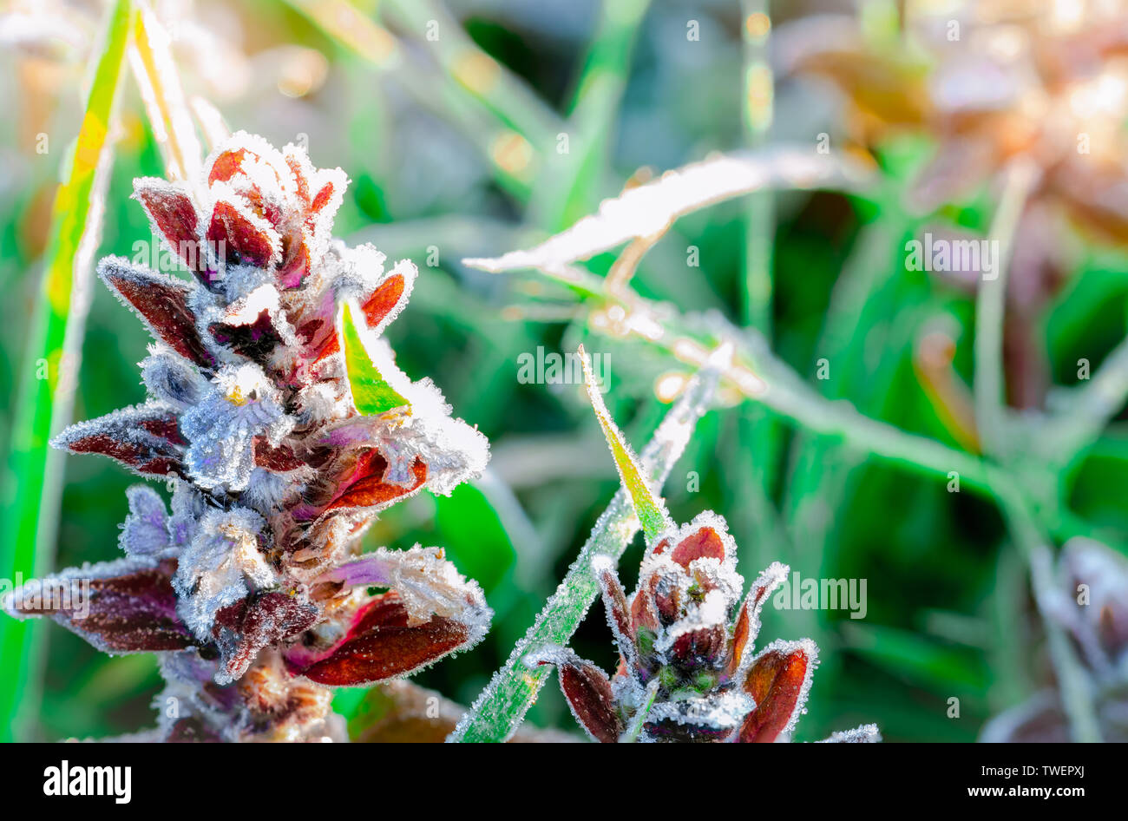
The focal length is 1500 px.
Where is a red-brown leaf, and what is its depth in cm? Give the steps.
Position in the image: (386, 645)
Opposite edges: (293, 673), (465, 625)
Size in pixels = sqrt((465 - 293)^2 + (673 - 625)^2) = 179 px
Real size: about 1.3 cm
Depth = focal length * real size / size in pixels = 1500 * 1.3 / 179 = 10.9 cm
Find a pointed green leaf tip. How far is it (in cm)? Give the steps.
Position in the image: (628, 465)
Opposite edges: (581, 345), (660, 535)
Size in pixels = sqrt((660 - 581)^2 + (535 - 345)^2) = 206 px
Real size: about 1.4 cm
Depth = focal length * real size / size in pixels = 1500 * 1.4 / 206 = 10.2 cm
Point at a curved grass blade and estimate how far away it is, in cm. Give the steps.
Position in the image: (582, 580)
Opposite edges: (477, 738), (714, 370)
Size in pixels = sqrt((714 - 477)^2 + (738 - 370)^2) = 438 px
Real size: about 3.2 cm
Depth = focal length * real size / size in pixels = 1500 * 3.2 / 438 = 11.0 cm
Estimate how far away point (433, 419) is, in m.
0.096
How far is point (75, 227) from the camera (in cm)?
11.9
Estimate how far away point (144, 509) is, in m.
0.109
